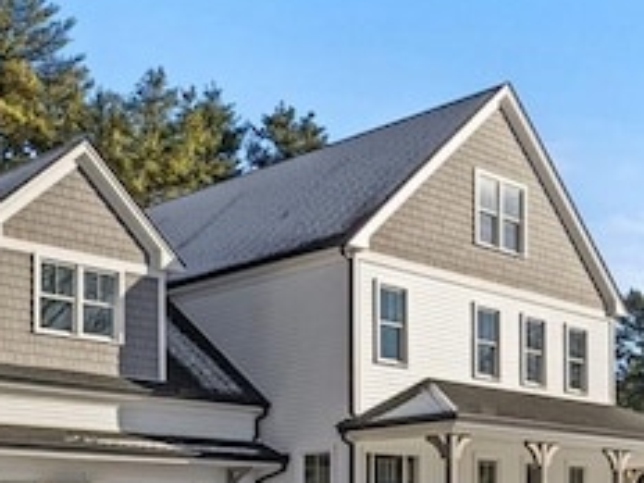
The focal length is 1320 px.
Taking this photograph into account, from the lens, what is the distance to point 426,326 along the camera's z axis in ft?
79.6

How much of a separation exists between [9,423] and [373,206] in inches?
295

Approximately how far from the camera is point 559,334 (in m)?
27.7

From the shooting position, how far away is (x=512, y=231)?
27.0 m

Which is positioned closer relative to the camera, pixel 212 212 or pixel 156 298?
pixel 156 298

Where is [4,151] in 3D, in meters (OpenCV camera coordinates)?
(-11.57, -3.28, 47.46)

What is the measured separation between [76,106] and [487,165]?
2696cm

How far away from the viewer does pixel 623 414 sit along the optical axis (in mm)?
27862

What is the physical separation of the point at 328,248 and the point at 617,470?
748 cm

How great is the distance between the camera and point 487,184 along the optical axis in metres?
26.4

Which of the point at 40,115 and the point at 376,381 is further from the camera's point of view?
the point at 40,115

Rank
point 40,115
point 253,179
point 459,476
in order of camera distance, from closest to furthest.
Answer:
point 459,476 → point 253,179 → point 40,115

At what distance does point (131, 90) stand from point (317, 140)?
810 cm

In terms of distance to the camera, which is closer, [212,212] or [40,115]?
[212,212]

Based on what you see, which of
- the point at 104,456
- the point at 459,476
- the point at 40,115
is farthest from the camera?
the point at 40,115

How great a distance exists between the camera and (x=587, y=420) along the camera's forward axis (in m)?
25.0

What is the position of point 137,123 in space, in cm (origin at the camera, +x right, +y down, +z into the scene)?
(-714, -454, 5065)

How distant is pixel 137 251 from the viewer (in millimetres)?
22743

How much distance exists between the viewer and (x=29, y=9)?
1981 inches

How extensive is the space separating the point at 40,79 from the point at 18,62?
202 centimetres

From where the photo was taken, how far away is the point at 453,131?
998 inches

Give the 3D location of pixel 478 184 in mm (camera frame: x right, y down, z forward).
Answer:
(3066, -1108, 26094)

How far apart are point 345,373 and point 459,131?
565 cm
